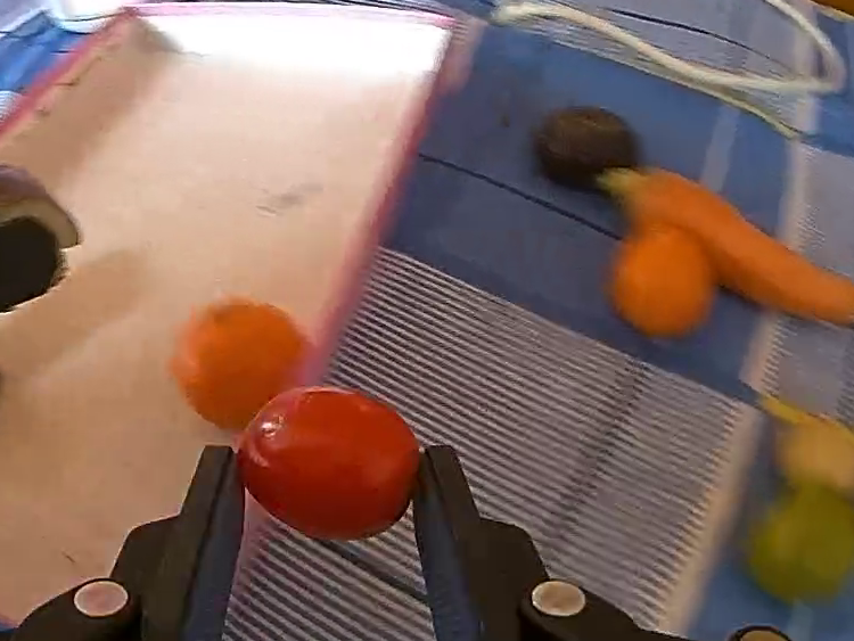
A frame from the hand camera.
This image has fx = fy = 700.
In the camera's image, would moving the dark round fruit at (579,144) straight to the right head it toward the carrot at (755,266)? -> Yes
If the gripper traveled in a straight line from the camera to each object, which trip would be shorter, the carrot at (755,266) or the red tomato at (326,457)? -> The red tomato
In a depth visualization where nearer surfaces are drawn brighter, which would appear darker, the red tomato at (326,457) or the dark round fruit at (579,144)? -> The dark round fruit
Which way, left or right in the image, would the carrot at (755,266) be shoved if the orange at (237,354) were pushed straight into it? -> Right
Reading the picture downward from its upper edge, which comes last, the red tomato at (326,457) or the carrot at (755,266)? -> The red tomato
